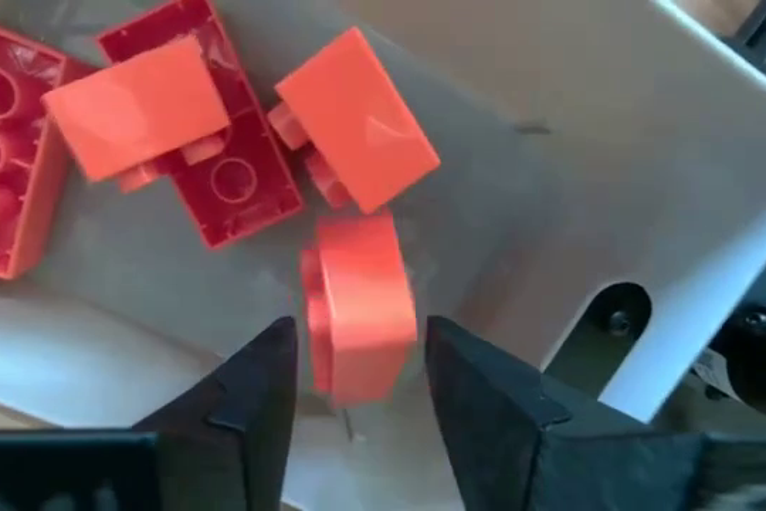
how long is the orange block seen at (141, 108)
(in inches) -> That's around 1.2 inches.
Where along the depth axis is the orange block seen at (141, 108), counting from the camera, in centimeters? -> The depth is 9.3 centimeters.
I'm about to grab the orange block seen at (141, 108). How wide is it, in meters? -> The orange block seen at (141, 108): about 0.019 meters.
